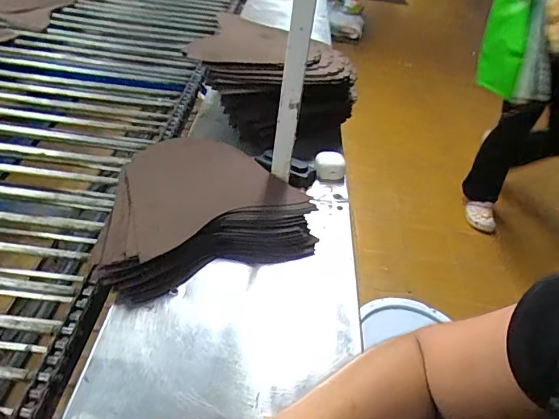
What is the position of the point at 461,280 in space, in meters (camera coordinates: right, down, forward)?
(0.810, 0.315, 1.968)

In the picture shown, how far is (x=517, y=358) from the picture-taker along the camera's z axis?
27.7 cm

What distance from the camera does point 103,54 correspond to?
1146 millimetres

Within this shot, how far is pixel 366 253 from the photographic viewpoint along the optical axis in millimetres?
1760

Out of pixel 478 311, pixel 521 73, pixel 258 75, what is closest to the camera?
pixel 258 75

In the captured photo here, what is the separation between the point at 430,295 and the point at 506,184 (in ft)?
1.909

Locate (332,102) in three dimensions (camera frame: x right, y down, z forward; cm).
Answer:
(10.0, -20.3, 83.9)

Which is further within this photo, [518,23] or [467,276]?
[467,276]

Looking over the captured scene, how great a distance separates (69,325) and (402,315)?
0.756m

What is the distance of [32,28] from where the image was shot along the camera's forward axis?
3.887ft

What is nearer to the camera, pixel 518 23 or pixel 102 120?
pixel 102 120

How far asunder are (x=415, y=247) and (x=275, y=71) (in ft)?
4.328

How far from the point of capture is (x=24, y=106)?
87.1 centimetres

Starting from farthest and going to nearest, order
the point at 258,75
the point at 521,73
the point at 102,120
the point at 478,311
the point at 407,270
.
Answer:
1. the point at 478,311
2. the point at 407,270
3. the point at 521,73
4. the point at 102,120
5. the point at 258,75

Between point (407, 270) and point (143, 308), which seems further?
point (407, 270)

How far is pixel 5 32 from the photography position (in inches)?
44.10

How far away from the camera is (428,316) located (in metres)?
1.055

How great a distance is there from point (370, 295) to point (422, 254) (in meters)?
0.382

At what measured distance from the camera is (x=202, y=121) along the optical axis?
2.926 ft

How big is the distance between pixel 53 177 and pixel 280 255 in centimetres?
39.4

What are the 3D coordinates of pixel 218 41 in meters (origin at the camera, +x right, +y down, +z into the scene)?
(-0.145, -0.398, 1.047)

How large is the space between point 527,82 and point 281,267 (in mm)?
1050

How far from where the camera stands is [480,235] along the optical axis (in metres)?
1.929
